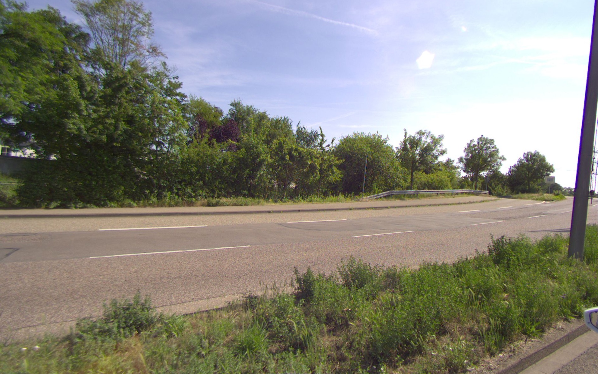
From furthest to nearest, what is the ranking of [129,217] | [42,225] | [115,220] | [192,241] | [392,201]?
[392,201] > [129,217] > [115,220] > [42,225] > [192,241]

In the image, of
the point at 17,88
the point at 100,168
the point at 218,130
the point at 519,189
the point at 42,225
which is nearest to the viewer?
the point at 42,225

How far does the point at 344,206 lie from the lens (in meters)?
18.0

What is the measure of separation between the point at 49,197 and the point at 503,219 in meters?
19.8

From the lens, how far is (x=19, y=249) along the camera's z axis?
568 cm

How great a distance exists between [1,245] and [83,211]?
587cm

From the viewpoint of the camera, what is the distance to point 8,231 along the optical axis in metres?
7.62

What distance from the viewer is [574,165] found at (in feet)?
18.6

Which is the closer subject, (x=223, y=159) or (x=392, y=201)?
(x=223, y=159)

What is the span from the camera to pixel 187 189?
16265mm

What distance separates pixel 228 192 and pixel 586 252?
16.1 meters

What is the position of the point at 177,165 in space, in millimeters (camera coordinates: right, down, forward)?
(-6533, -1202, 16192)

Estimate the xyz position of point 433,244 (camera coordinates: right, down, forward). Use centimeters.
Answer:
(320, 128, 744)

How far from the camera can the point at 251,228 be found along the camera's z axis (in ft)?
29.7

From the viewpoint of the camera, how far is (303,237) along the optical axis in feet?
25.7

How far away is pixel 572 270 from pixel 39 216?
1417cm

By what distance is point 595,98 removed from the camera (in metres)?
5.52

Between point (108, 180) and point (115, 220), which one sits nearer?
point (115, 220)

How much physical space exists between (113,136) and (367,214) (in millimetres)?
12116

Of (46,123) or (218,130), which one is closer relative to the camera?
(46,123)

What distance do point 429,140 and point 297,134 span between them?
1720cm

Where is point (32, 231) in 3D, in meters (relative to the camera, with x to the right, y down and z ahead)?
(-6.75, 1.01, 7.72)

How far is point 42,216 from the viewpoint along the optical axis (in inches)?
409
